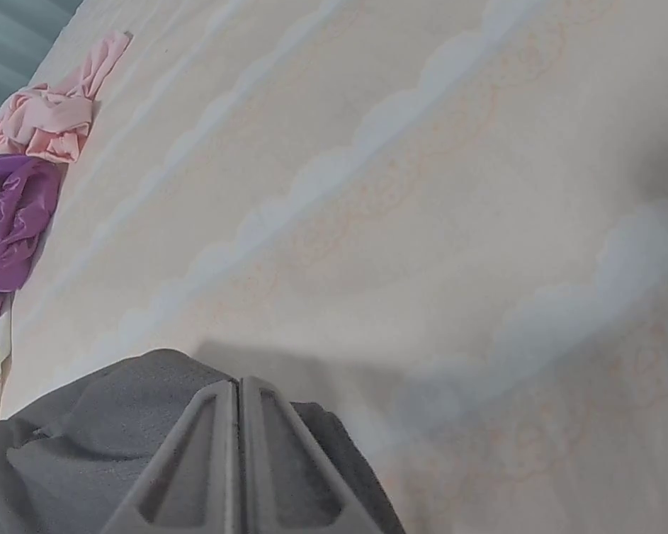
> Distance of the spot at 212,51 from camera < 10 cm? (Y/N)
N.
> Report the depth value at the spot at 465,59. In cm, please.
10.6 cm or so.
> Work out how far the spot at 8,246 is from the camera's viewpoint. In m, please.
Its depth is about 0.239 m.
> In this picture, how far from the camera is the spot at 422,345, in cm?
The camera is 9.6 cm from the spot at 422,345.
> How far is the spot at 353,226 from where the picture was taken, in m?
Its depth is about 0.115 m.
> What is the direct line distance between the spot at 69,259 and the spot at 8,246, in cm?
About 9.4 cm.
